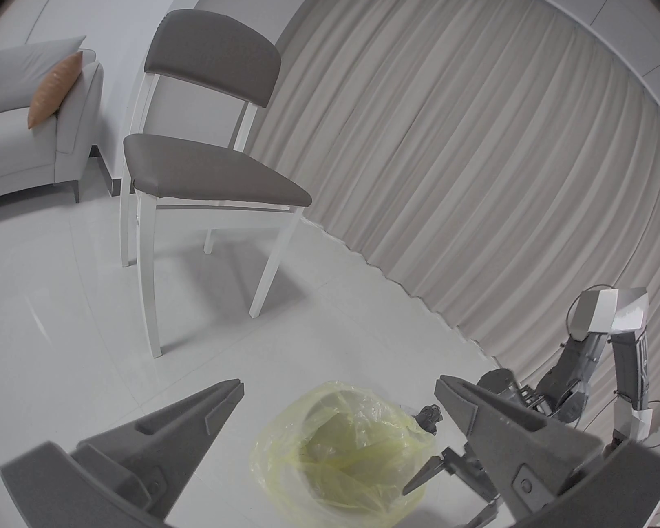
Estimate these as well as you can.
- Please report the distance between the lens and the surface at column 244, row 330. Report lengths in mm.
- 617 millimeters
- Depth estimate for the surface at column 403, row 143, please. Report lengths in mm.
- 1326 millimeters
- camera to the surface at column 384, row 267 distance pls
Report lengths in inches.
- 60.0 inches
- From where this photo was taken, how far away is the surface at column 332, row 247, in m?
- 1.503 meters
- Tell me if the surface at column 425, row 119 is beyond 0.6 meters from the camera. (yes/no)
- Yes
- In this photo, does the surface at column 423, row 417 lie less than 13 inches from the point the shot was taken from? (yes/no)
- No
